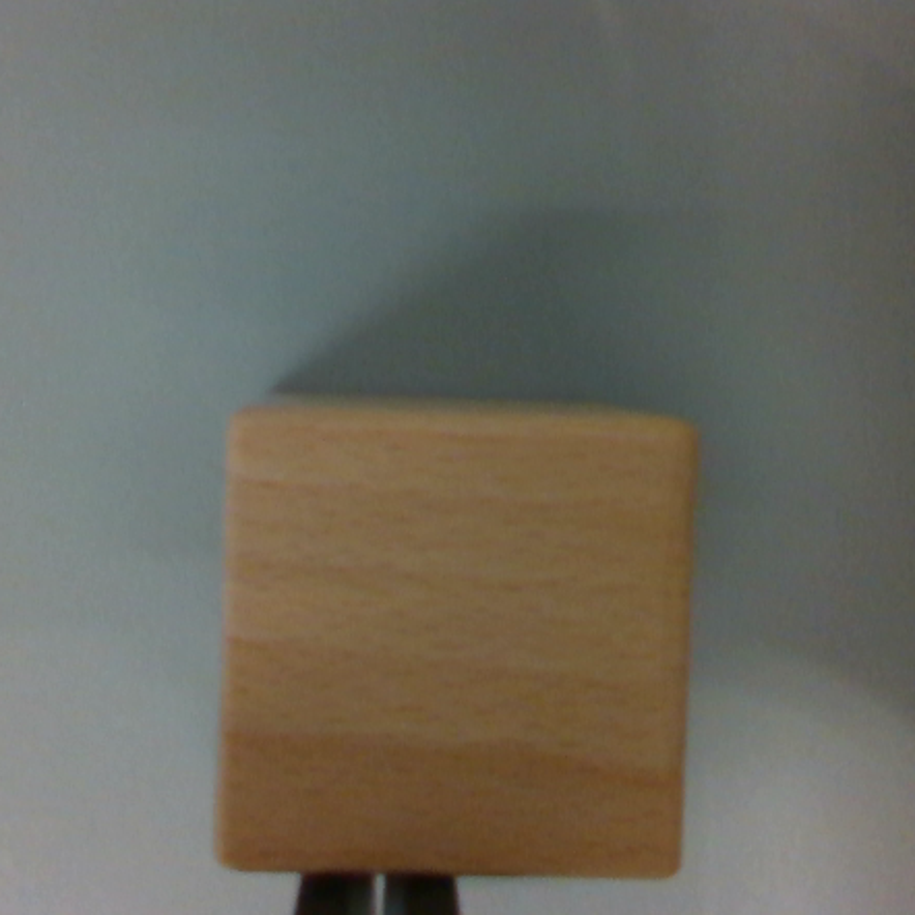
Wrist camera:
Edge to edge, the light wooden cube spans 43 mm.
